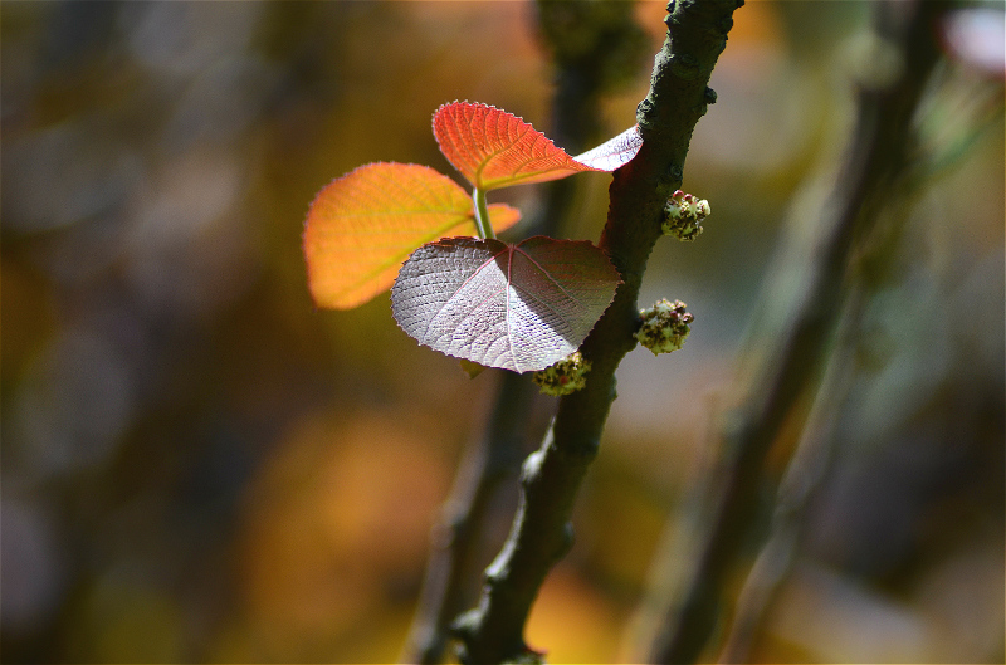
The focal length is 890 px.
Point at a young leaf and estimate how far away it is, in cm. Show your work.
Location: (504, 299)
Edge pixels: (391, 302), (613, 294)
Apparent span = √((613 − 391)² + (302 − 294)²) = 222 px
Actual span ≈ 4.2 cm
Depth = focal length × actual span / apparent span = 890 × 4.2 / 222 = 16.8 cm
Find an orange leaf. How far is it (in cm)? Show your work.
Location: (382, 228)
Edge pixels: (307, 263), (463, 190)
Apparent span = √((463 − 307)² + (263 − 190)²) = 172 px
Actual span ≈ 3.9 cm
Depth = focal length × actual span / apparent span = 890 × 3.9 / 172 = 20.2 cm
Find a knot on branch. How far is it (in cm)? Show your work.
Location: (563, 375)
Edge pixels: (538, 386), (589, 363)
Apparent span = √((589 − 538)² + (386 − 363)²) = 56 px
Actual span ≈ 1.1 cm
Depth = focal length × actual span / apparent span = 890 × 1.1 / 56 = 17.5 cm
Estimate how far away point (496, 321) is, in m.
0.165
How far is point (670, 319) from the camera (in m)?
0.179
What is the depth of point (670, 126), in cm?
16.8
